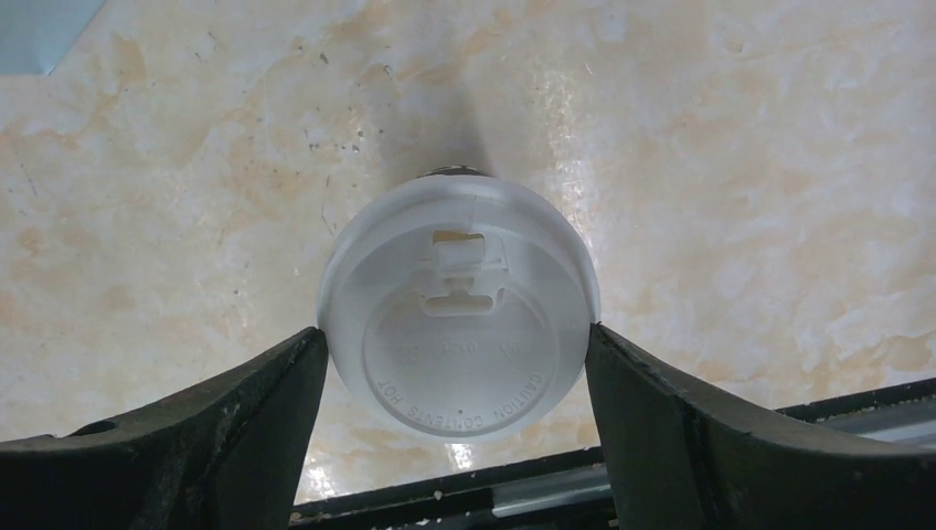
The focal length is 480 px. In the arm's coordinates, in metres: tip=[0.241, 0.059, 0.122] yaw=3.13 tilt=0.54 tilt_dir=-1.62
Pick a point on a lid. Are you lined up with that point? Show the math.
Lid: at (459, 309)
Going straight down, the gripper lands at: (455, 334)
Error right in the image ≈ 0.002 m
Error up in the image ≈ 0.013 m
Image right, in the arm's axes = (cos(yaw), sin(yaw)) = (cos(3.13), sin(3.13)) = (-1.000, 0.012)
Image up, in the arm's axes = (-sin(yaw), cos(yaw)) = (-0.012, -1.000)
Move = error right × image right + error up × image up = 0.002 × (-1.000, 0.012) + 0.013 × (-0.012, -1.000) = (-0.002, -0.013) m
Goal = tip + move = (0.241, 0.059) + (-0.002, -0.013) = (0.239, 0.046) m
Length of the move = √((-0.002)² + (-0.013)²) = 0.013 m
Lined up (within 0.02 m)? 0.013 < 0.02, so yes
